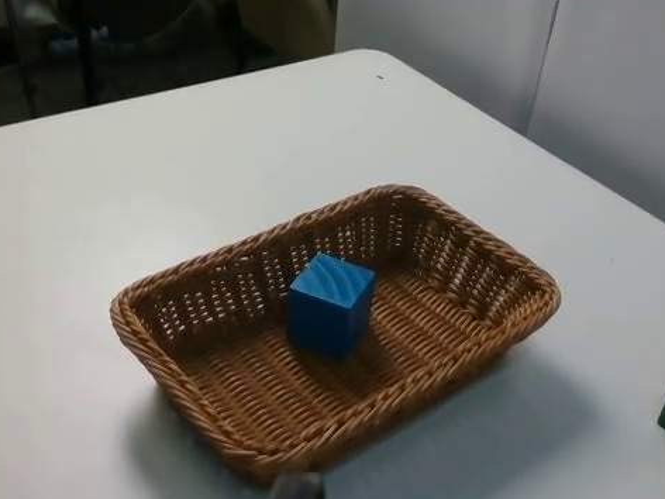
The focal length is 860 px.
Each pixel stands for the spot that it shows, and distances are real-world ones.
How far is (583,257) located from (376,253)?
20.3cm

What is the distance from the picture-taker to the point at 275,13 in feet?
6.62

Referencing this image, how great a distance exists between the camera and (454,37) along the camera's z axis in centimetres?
113.2

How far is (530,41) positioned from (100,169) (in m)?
0.51

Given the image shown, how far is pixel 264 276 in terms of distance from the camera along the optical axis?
0.68m

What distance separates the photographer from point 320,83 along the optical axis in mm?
1064

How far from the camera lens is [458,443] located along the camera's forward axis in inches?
23.75

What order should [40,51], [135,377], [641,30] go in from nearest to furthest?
[135,377] < [641,30] < [40,51]

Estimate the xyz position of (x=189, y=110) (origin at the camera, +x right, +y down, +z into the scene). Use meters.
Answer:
(-0.160, -0.155, 0.975)

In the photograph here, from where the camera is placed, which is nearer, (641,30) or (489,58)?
(641,30)

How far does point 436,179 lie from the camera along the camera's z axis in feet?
2.95

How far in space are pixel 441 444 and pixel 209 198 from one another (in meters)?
0.36

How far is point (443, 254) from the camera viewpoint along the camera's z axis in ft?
2.38

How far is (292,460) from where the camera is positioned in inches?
19.63

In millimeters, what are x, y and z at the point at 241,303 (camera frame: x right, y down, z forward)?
(-71, 42, 669)

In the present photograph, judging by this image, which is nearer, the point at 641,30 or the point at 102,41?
the point at 641,30

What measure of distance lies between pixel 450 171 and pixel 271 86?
261 millimetres
